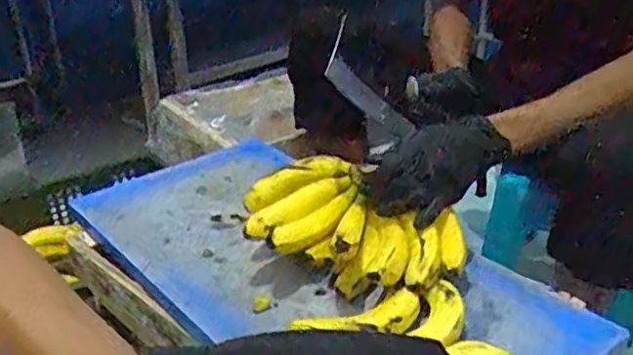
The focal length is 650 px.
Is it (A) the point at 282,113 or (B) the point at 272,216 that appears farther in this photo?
(A) the point at 282,113

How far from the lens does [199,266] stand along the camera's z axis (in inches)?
28.57

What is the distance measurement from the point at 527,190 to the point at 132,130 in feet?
2.858

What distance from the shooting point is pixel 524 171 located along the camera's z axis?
1.048 metres

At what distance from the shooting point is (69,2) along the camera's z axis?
1.481m

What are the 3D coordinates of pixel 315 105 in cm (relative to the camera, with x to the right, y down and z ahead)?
(-0.2, -11.0, 99.5)

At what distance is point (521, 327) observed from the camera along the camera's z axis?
0.609 meters

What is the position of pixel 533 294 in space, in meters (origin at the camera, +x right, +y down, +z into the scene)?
(0.222, 0.119, 0.663)

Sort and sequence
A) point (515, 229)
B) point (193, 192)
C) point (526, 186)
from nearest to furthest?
1. point (193, 192)
2. point (526, 186)
3. point (515, 229)

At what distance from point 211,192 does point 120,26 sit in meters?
0.759

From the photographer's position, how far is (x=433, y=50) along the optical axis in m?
0.984

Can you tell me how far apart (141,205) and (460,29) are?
1.575 feet

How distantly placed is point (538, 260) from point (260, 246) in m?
0.683

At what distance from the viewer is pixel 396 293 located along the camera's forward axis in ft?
2.012

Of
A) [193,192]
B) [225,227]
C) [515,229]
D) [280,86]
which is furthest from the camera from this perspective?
[280,86]

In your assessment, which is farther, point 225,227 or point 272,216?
point 225,227

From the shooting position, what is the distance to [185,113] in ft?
3.990

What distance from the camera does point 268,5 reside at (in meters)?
1.121

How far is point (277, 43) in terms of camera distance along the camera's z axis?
1127 mm

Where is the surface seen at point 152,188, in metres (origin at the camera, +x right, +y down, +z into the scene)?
(-0.224, 0.015, 0.890)

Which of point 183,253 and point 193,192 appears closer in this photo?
point 183,253

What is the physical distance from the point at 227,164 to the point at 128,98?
65.5 cm

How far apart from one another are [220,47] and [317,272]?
72.7cm
